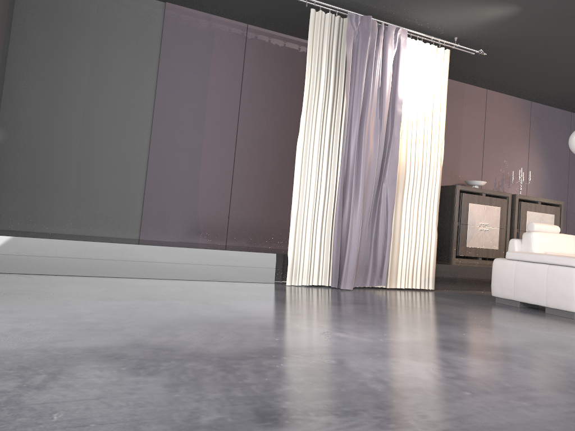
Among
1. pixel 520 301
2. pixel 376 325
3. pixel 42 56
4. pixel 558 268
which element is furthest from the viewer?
pixel 42 56

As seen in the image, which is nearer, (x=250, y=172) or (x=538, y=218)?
(x=250, y=172)

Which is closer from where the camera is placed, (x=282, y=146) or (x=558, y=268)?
(x=558, y=268)

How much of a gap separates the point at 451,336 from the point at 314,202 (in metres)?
2.31

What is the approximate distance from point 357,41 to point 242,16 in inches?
59.5

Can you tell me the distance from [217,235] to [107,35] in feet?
8.27

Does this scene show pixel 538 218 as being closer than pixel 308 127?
No

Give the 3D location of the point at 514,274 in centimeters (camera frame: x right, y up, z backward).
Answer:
(222, -82, -487)

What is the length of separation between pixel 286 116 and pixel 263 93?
1.34ft

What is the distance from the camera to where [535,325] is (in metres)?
3.73

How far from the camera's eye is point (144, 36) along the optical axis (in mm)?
5562

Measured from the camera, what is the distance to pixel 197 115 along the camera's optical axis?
5767 mm

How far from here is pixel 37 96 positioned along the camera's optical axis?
508cm

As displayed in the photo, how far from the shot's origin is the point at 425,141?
5.72m

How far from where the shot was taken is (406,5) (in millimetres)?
5230

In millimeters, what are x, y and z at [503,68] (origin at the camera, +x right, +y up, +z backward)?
(2962, 1673, -6806)

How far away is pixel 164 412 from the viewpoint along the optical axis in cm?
143

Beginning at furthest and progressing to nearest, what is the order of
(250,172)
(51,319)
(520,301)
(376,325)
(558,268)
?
1. (250,172)
2. (520,301)
3. (558,268)
4. (376,325)
5. (51,319)

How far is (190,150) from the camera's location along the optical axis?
225 inches

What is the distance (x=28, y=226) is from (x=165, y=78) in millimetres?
2134

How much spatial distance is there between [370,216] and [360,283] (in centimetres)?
71

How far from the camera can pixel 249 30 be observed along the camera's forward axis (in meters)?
6.08

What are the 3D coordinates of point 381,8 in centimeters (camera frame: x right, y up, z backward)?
(101, 196, -533)
